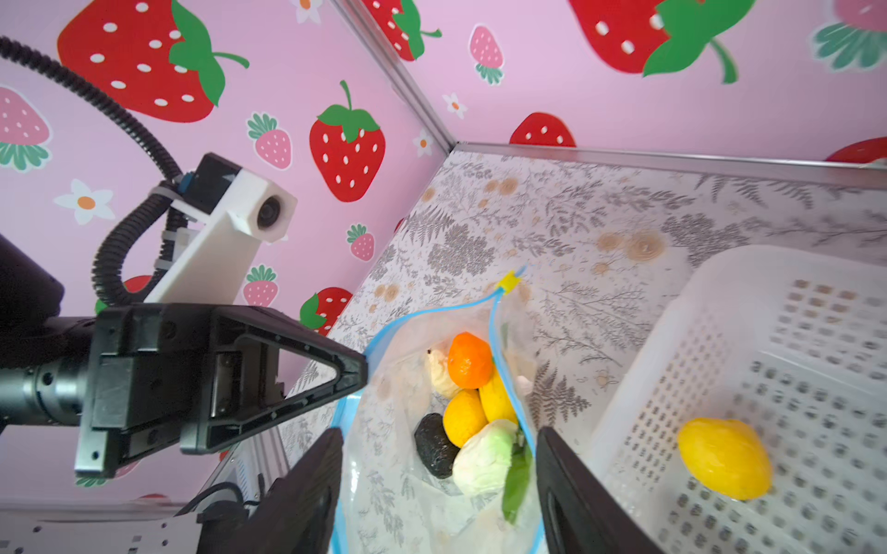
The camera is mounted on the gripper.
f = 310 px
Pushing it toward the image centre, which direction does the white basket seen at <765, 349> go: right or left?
Left.

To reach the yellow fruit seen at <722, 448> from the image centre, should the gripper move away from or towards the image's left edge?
Away from.

